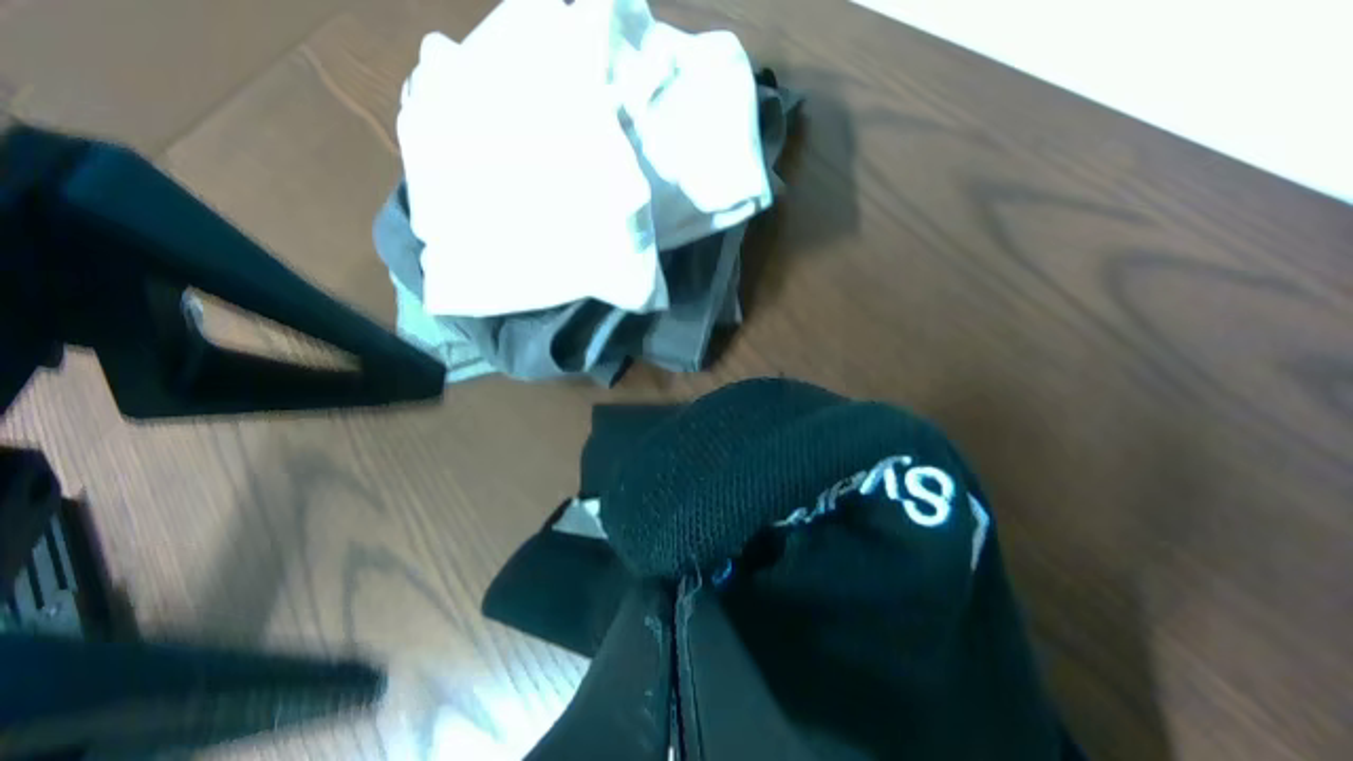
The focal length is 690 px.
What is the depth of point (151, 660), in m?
0.093
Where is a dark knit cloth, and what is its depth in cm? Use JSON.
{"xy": [787, 611], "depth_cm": 9.7}
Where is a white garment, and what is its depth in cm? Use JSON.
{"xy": [580, 134], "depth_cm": 39.0}
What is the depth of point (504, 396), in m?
0.483
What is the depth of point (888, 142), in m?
0.485
